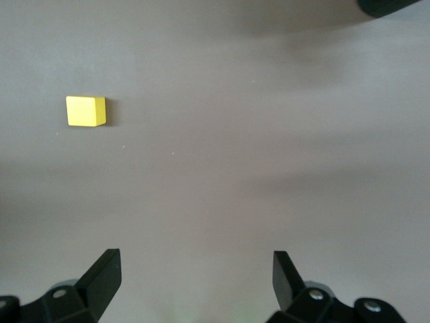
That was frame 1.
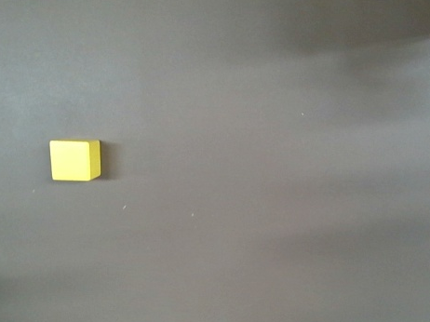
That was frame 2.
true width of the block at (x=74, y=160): 63 millimetres
